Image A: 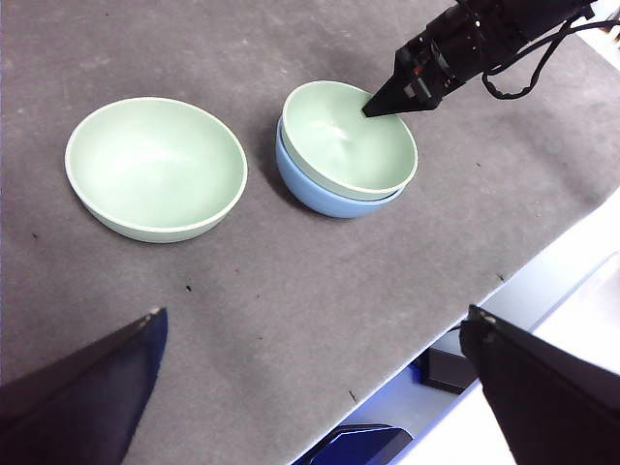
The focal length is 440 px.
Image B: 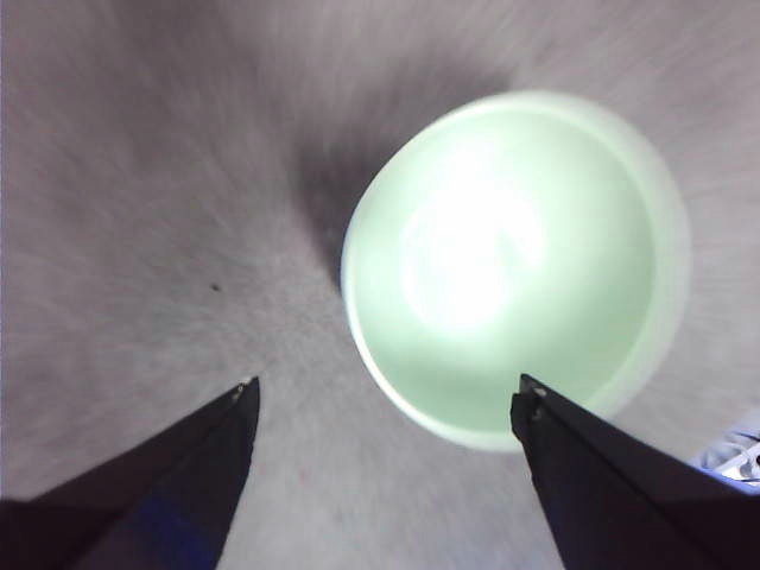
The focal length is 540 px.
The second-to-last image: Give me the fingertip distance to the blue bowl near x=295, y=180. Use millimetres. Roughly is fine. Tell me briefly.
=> The gap is 275 mm.
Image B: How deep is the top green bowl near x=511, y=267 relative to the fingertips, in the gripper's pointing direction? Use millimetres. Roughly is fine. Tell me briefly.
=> Looks like 163 mm.
